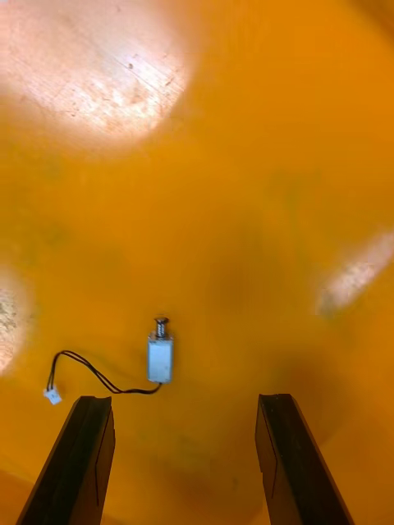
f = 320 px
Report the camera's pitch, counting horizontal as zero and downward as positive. 72 deg
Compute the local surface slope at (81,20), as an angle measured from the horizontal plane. 0 deg
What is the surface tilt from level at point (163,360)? 2 deg
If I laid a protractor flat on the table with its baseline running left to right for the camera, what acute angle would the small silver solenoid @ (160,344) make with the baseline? 88 deg
